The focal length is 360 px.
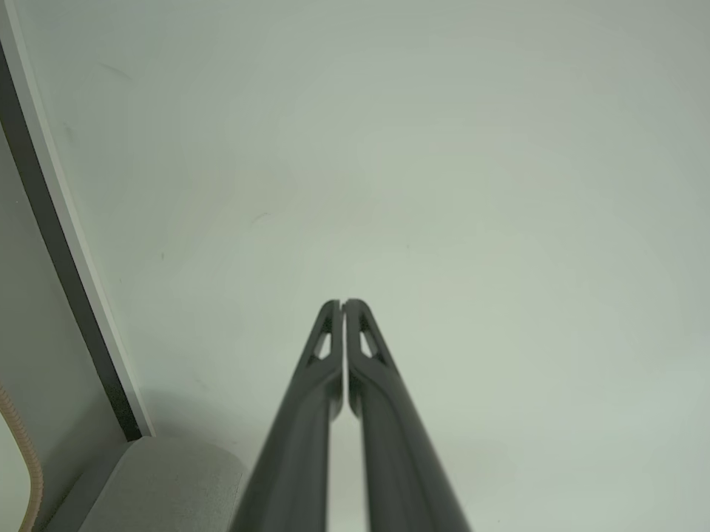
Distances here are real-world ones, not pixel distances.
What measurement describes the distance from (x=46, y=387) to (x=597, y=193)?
97.8cm

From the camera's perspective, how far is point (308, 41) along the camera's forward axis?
0.486 metres

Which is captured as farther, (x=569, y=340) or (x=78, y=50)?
(x=569, y=340)

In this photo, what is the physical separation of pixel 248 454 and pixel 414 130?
0.813m

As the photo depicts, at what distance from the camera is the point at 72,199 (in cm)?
56.9

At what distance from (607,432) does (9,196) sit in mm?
1250

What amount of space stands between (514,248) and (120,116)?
65.3 centimetres

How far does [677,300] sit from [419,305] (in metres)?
0.463

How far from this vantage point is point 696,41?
19.28 inches

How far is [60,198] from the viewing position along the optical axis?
1.821ft

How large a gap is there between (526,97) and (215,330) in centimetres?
65.1

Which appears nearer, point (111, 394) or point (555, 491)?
point (111, 394)

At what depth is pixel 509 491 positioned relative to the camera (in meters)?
0.921

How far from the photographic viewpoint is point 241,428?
811mm

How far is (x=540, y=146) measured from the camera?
1.808ft

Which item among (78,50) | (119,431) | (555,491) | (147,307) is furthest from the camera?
(555,491)

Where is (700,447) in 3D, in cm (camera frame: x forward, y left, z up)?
(81.8, -80.5, -42.2)

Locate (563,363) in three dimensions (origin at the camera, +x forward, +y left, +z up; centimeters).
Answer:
(73.0, -41.9, -19.6)

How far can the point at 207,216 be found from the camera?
587mm

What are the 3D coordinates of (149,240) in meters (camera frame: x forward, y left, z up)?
(0.603, 0.354, 0.044)

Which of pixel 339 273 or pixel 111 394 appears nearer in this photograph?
pixel 339 273

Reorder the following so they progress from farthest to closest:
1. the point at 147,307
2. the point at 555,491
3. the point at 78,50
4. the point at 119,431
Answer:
the point at 555,491 > the point at 119,431 > the point at 147,307 > the point at 78,50

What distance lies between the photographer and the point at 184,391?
0.760 meters
